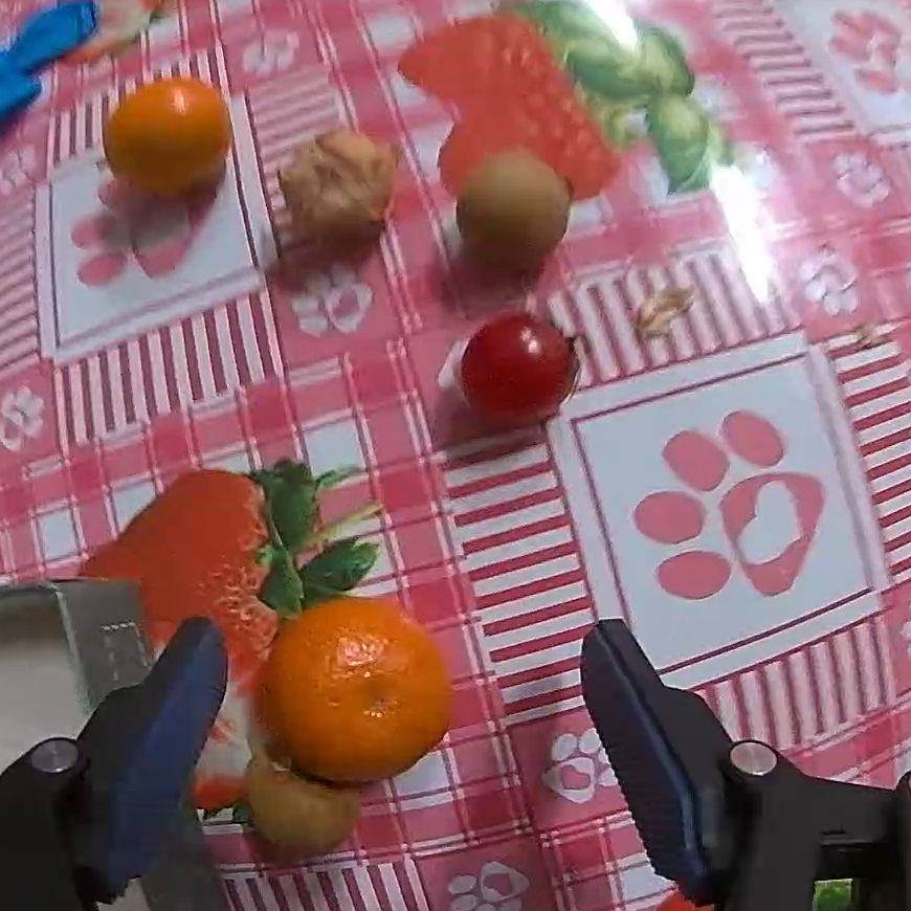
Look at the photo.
If a cloth is pulled across the picture starting from the right edge, which gets covered first: the mandarin at (355, 702) or the small brown fruit at (512, 205)?
the small brown fruit
Which would survive longer if the image were gradually cropped from the right: the small brown fruit at (512, 205) or the mandarin at (355, 702)?
the mandarin
Would a line sliding down from the top of the photo reach the mandarin at (355, 702) before the cherry tomato at (518, 371)?
no
